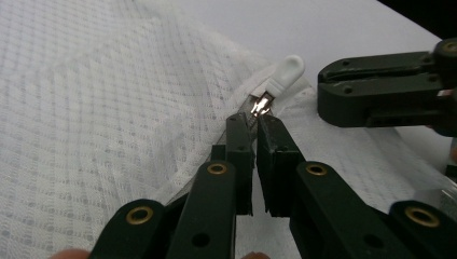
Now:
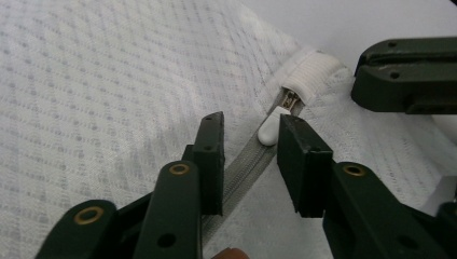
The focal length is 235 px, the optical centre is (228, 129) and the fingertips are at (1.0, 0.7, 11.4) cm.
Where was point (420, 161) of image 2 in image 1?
[392, 176]
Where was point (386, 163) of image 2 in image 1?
[359, 178]
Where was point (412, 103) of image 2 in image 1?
[368, 116]
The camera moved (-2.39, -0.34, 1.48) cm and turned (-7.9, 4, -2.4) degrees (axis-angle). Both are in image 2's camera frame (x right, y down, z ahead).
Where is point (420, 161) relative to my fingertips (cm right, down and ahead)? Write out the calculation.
Match in image 1: (392, 176)
Lens distortion: small
Corrected for the turn = (392, 176) rotated by (7.9, -4, 2.4) degrees = (365, 148)
Shift in x = 365 - 420 = -55 px
Pixels from centre = 365 - 228 = 137 px
Depth = (focal length * move right - pixels from centre * move ahead) / shift = (235 * (-2.39) - 137 * 1.48) / (-55) = (-561.65 - 202.76) / (-55) = -764.41 / (-55) = 13.9 cm
Right of the camera = (x - centre x) * depth / focal length = (420 - 228) * 13.9 / 235 = 11.4 cm
Down from the camera = (y - centre y) * depth / focal length = (161 - 129) * 13.9 / 235 = 1.9 cm
From the fingertips = (right, down, depth) - fingertips = (11.4, 1.9, 13.9) - (1.0, 0.7, 11.4) = (10.4, 1.2, 2.5) cm
Between the fingers? no
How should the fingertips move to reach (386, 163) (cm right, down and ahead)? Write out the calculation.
Match in image 1: (359, 178)
Lens distortion: small
Corrected for the turn = (359, 178) rotated by (7.9, -4, 2.4) degrees = (335, 149)
Shift in x = 335 - 386 = -51 px
Pixels from centre = 335 - 228 = 107 px
Depth = (focal length * move right - pixels from centre * move ahead) / shift = (235 * (-2.39) - 107 * 1.48) / (-51) = (-561.65 - 158.36) / (-51) = -720.01 / (-51) = 14.1 cm
Right of the camera = (x - centre x) * depth / focal length = (386 - 228) * 14.1 / 235 = 9.5 cm
Down from the camera = (y - centre y) * depth / focal length = (163 - 129) * 14.1 / 235 = 2.0 cm
From the fingertips = (right, down, depth) - fingertips = (9.5, 2.0, 14.1) - (1.0, 0.7, 11.4) = (8.5, 1.3, 2.7) cm
Between the fingers? no
